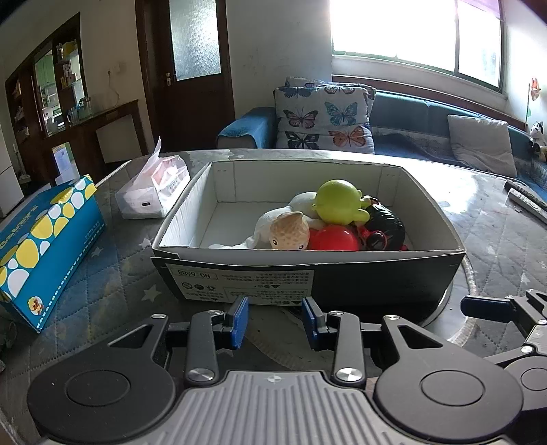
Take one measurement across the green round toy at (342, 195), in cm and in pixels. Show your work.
Real size ~ 4.7 cm
Edge pixels: (339, 225), (344, 180)
Size in the image = sqrt((344 - 339)**2 + (225 - 180)**2) = 45 px
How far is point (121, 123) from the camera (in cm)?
198.4
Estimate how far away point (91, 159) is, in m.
2.158
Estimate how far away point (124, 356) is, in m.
0.061
